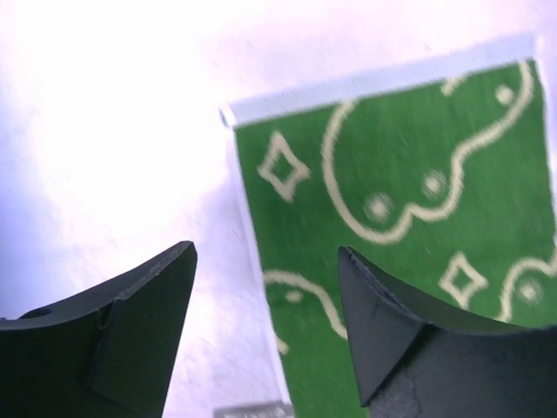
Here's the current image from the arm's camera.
### camera to pixel (x=231, y=84) distance pls
In m, please. Roughly is fine.
0.24

### depth of pixel (x=255, y=35)
In m, please. Roughly is fine.
0.23

### Roughly how far is pixel (x=241, y=361) from pixel (x=228, y=276) in the actual scene, in m? Roughly is fine.
0.07

### distance from camera to pixel (x=348, y=183), in m? Roughly is fine.
0.25

